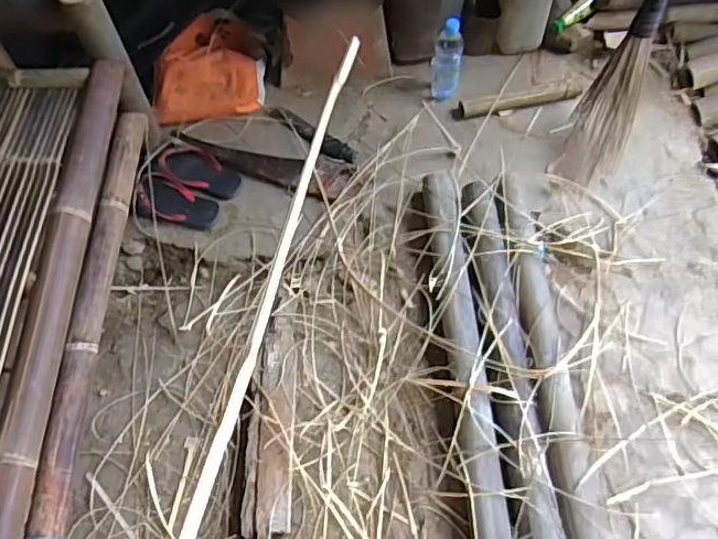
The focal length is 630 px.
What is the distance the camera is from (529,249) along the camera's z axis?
1.343 meters

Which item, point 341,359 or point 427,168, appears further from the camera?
point 427,168

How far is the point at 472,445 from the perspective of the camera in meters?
1.189

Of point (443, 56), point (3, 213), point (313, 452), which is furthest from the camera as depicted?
point (443, 56)

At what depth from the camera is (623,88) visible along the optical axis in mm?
1360

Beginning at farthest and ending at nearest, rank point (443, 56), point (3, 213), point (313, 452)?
1. point (443, 56)
2. point (313, 452)
3. point (3, 213)

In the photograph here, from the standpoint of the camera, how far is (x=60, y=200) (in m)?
1.137

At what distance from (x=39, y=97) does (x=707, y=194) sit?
4.780 feet

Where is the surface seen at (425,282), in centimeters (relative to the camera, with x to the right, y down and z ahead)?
(14.2, 2.9, 136.5)

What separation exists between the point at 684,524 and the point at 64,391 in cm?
117.1

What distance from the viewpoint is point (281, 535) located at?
117.8cm

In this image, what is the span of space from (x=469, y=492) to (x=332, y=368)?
1.214 feet

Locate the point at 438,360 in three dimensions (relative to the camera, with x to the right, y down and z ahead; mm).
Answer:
(165, 192, 1324)

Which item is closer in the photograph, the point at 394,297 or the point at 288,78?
the point at 394,297

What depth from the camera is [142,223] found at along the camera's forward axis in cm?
143.5

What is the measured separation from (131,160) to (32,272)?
375mm

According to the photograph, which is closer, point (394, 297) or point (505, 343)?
point (505, 343)

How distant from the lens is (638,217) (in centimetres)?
144.8

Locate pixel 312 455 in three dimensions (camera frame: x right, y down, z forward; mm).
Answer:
(-93, 374, 1260)

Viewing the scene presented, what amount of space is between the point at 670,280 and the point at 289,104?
0.962m

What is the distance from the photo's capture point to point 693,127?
60.28 inches

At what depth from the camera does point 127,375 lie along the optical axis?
1.339 meters

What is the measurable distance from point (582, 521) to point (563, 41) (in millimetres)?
1107
